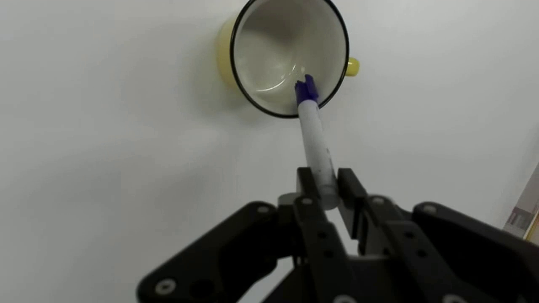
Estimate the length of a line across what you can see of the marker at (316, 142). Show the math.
Physical size ≈ 1.3 cm
Edge pixels: (303, 145), (325, 141)
Size in the image = √((325 - 303)² + (145 - 141)²) = 22 px
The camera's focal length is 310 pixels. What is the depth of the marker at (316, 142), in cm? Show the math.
Depth = focal length · physical size / size in the image = 310 · 1.3 / 22 = 18.3 cm
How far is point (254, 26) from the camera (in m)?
0.278
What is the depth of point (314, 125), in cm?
19.6
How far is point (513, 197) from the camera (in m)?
0.510
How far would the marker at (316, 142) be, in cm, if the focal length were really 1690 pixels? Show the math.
Depth = focal length · physical size / size in the image = 1690 · 1.3 / 22 = 99.9 cm
